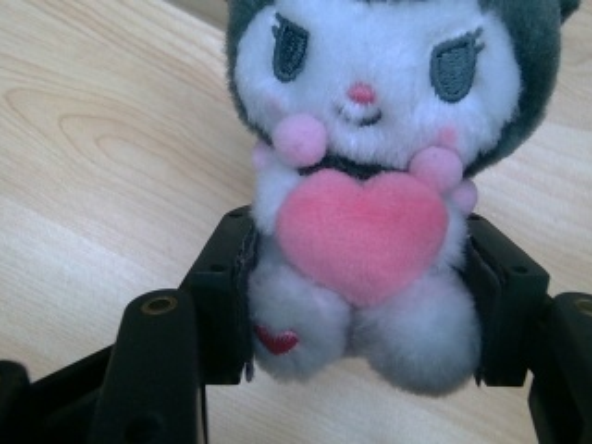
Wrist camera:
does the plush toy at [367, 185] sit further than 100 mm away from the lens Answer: no
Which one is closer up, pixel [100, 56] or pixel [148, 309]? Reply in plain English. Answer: Measured from the camera, the closer of pixel [100, 56] and pixel [148, 309] is pixel [148, 309].
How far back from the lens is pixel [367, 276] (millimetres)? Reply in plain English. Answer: Pixel [367, 276] is at a depth of 60 mm.
